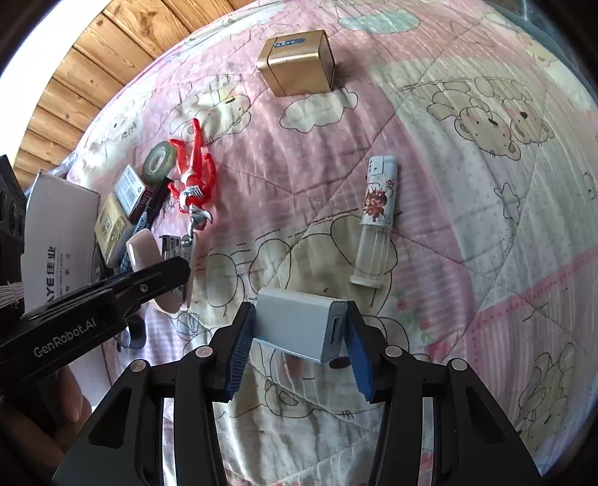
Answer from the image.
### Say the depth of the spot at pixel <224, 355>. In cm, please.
about 7.6 centimetres

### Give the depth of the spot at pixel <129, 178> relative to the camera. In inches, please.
about 7.8 inches

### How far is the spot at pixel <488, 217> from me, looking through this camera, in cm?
about 11.0 centimetres

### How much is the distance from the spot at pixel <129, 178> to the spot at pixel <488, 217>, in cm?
about 32.9 centimetres

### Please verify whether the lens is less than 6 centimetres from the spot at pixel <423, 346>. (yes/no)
no

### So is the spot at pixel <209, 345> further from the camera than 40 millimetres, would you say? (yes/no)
yes

